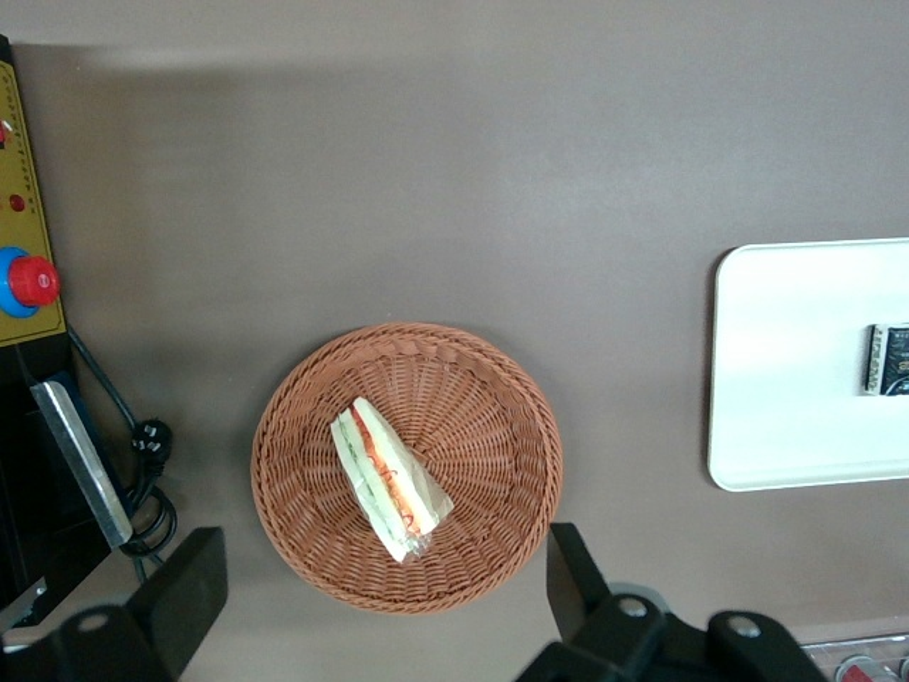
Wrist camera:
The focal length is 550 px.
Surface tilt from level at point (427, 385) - 4 degrees
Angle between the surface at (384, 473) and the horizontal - 41 degrees
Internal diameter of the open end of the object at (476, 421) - 27.3cm
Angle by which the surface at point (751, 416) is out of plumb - 89 degrees
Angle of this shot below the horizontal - 79 degrees
